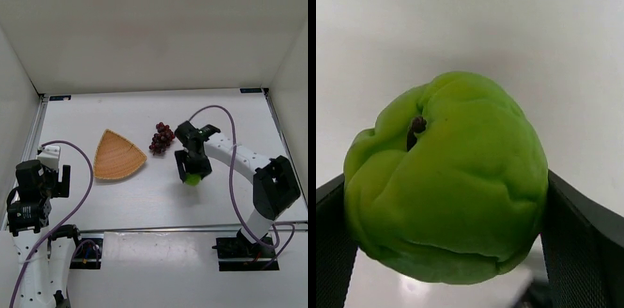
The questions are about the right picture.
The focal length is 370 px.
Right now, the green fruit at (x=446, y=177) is 5.1 centimetres from the gripper tips.
